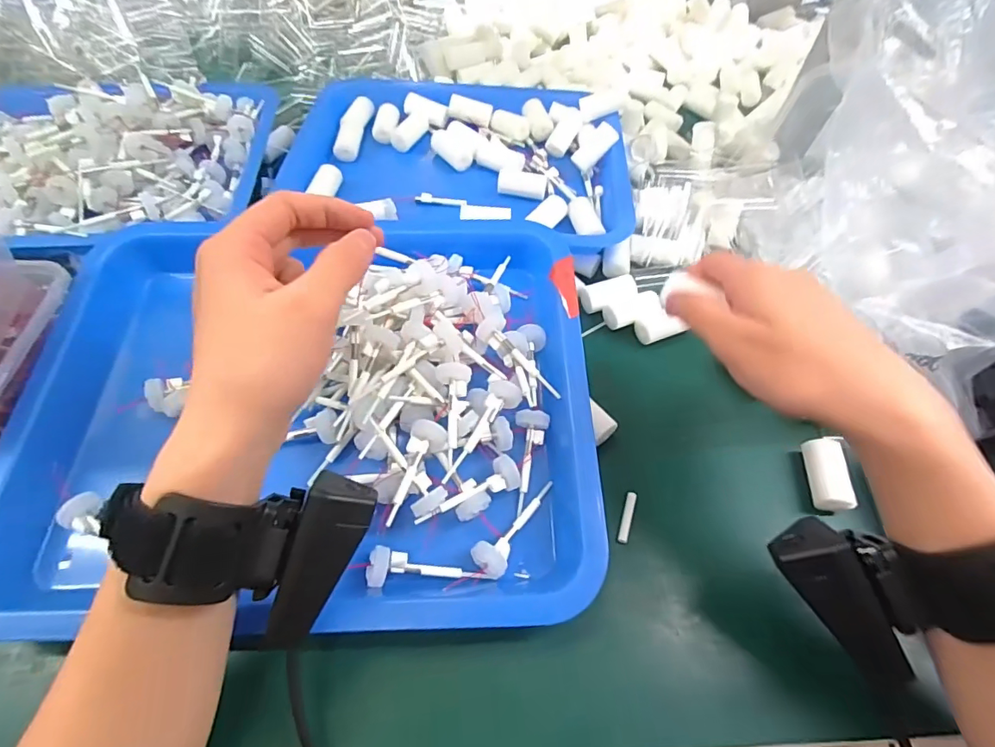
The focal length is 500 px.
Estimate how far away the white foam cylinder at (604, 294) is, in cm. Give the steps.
Endpoints: (580, 302), (637, 285)
Real span ≈ 4.5 cm
Span in pixels = √((637 − 580)² + (302 − 285)²) = 59 px
Depth = focal length × real span / span in pixels = 500 × 4.5 / 59 = 38.1 cm
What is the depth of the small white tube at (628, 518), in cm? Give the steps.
Endpoints: (632, 492), (621, 544)
Real span ≈ 3.2 cm
Span in pixels = √((632 − 621)² + (544 − 492)²) = 53 px
Depth = focal length × real span / span in pixels = 500 × 3.2 / 53 = 30.2 cm
